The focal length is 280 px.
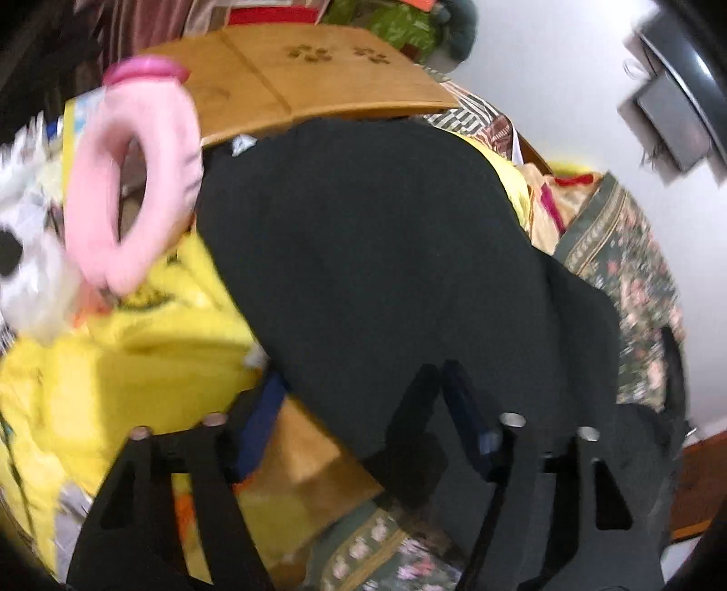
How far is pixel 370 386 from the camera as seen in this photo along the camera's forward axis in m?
0.114

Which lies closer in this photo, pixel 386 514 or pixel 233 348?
pixel 233 348

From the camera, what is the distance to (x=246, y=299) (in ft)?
0.382

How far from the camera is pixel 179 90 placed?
0.478 feet

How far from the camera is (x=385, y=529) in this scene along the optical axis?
128 millimetres

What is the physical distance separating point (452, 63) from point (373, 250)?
1.500 m

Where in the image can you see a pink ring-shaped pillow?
(132, 191)

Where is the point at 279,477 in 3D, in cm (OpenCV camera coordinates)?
(-3.7, 8.1, 9.8)

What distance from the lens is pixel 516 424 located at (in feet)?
0.227

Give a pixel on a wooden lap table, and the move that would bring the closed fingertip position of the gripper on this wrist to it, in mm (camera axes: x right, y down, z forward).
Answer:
[291, 77], offset (-91, -303, 132)

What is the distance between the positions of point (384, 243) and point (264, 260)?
0.193 feet

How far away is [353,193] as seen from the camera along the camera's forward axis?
5.61 inches

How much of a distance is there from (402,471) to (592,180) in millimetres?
615

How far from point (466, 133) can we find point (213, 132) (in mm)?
596

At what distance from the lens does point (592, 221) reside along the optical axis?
322mm

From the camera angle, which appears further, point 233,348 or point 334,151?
point 334,151

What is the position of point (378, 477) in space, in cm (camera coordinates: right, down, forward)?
(0.6, 8.3, 10.6)

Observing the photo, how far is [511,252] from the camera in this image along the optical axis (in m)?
0.152

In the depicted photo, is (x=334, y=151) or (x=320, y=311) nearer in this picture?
(x=320, y=311)
